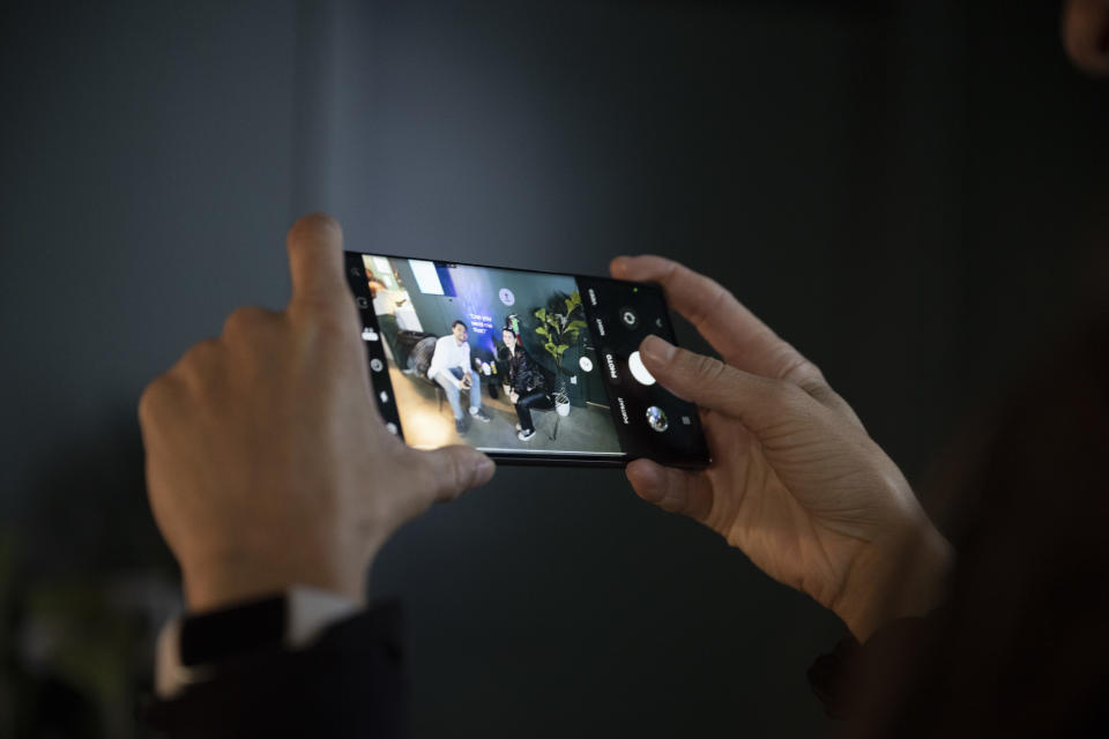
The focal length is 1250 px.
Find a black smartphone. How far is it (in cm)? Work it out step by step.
Pixel: (520, 363)
Endpoints: (361, 314), (697, 418)
Size in the image = sqrt((697 - 361)^2 + (418 - 314)^2) = 352 px
Actual size ≈ 14.8 cm
Distance from the camera = focal length * actual size / size in the image = 1250 * 14.8 / 352 = 52.6 cm
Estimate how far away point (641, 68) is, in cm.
75.5
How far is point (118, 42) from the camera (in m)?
0.586
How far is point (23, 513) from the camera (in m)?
0.531
